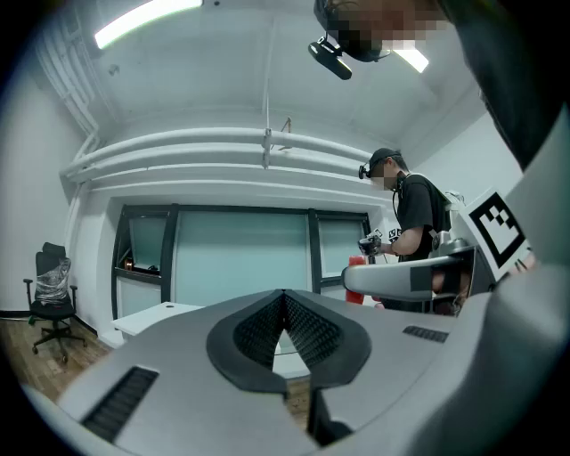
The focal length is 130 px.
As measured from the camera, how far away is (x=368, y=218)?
1787 mm

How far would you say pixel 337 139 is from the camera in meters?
1.799

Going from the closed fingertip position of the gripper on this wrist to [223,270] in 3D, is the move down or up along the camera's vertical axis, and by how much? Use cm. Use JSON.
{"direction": "down", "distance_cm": 42.8}

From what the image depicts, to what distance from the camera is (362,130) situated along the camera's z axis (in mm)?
1902

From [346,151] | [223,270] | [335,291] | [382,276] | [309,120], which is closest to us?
[382,276]

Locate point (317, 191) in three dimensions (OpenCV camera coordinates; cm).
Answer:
(35.0, -38.2, 142.8)

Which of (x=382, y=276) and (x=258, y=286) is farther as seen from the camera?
(x=258, y=286)

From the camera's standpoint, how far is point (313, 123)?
1776mm

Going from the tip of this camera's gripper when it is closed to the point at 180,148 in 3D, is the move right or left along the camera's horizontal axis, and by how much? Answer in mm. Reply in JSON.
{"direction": "left", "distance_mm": 934}

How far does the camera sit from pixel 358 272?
0.121 metres

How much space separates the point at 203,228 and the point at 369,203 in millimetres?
2033

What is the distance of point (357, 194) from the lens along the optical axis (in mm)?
1561

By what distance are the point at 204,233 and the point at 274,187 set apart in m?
0.947

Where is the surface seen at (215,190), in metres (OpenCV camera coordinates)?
(-0.690, -0.350, 1.212)

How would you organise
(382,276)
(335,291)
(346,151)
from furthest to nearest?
(335,291), (346,151), (382,276)

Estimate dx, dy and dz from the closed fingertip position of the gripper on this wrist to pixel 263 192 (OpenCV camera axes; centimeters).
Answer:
(-22.9, -38.0, 119.0)

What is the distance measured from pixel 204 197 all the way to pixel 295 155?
0.983m

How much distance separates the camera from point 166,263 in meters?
1.137

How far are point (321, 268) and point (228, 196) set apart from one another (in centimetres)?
131.7

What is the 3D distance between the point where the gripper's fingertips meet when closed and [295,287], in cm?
148.2

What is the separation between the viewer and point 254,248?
1.469 m

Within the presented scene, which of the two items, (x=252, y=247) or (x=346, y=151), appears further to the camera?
(x=252, y=247)

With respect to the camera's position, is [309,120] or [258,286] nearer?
[258,286]

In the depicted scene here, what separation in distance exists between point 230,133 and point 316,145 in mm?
654

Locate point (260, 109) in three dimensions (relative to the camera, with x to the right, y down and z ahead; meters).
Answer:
(-0.360, -1.684, 1.567)

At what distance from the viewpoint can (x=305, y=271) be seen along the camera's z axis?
1.515m

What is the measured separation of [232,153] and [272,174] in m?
0.445
